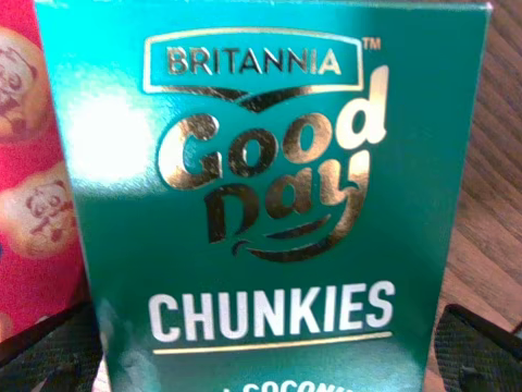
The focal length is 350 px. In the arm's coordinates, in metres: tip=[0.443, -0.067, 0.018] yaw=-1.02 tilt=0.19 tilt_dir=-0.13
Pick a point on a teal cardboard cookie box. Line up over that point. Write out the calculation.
Teal cardboard cookie box: pixel (263, 118)
Spot straight below the gripper: (264, 321)
Error right in the picture ≈ -0.001 m
Error up in the picture ≈ 0.055 m
Picture right, in the arm's axes = (cos(yaw), sin(yaw)) = (cos(-1.02), sin(-1.02)) = (0.523, -0.852)
Picture up, in the arm's axes = (-sin(yaw), cos(yaw)) = (0.852, 0.523)
Move = error right × picture right + error up × picture up = -0.001 × (0.523, -0.852) + 0.055 × (0.852, 0.523) = (0.046, 0.030) m
New position = tip + move = (0.443, -0.067) + (0.046, 0.030) = (0.489, -0.037) m
Distance to move = √(0.046² + 0.030²) = 0.055 m
Lined up already (within 0.02 m)? 0.055 ≥ 0.02, so no
